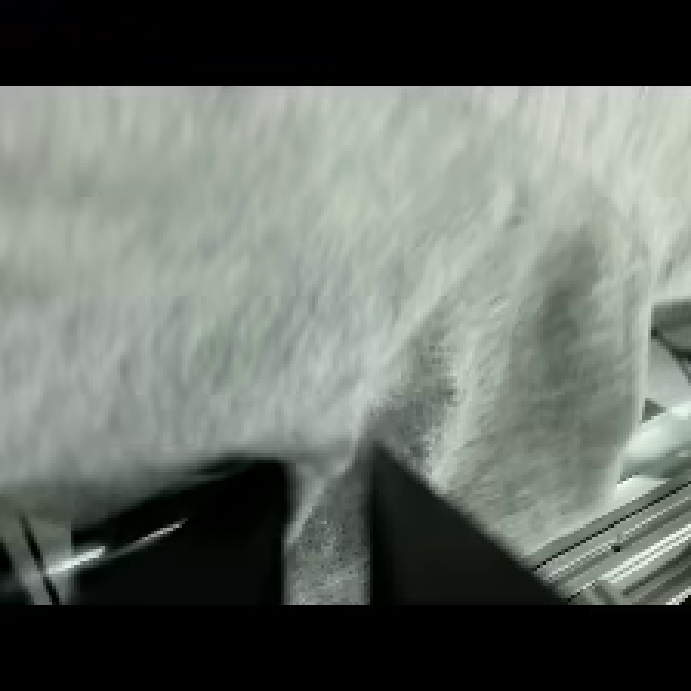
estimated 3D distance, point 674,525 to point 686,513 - 1.3 cm
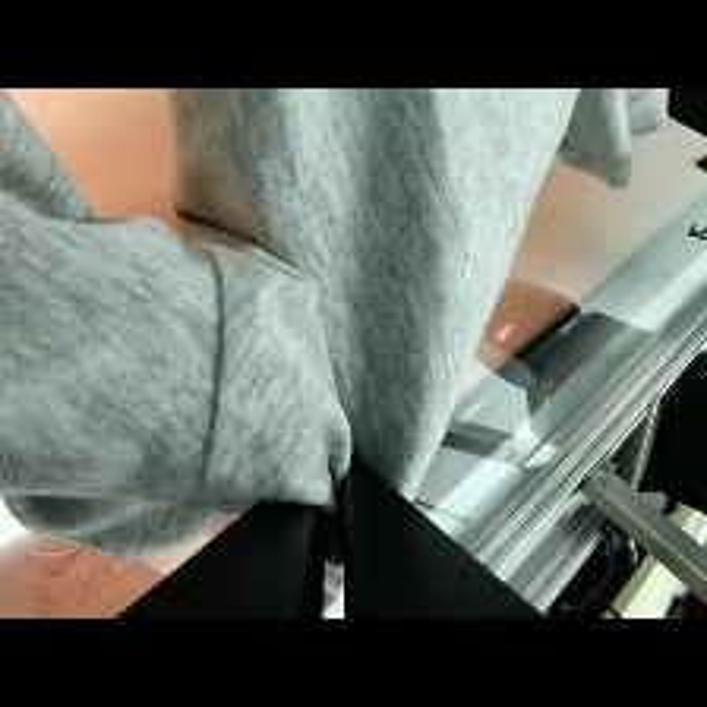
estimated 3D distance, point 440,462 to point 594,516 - 29.2 cm
